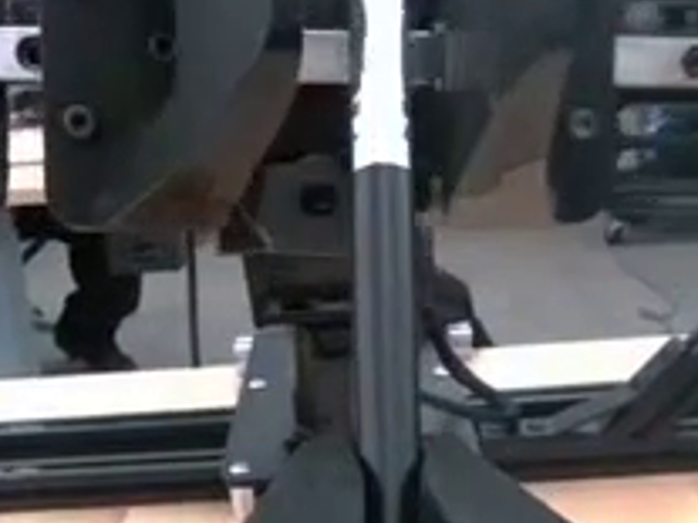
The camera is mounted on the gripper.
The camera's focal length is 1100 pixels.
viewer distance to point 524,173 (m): 0.195
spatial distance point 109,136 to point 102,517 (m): 0.391
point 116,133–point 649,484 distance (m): 0.414
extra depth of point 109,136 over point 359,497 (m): 0.087
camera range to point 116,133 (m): 0.175
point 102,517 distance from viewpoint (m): 0.529
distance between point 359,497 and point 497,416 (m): 0.470
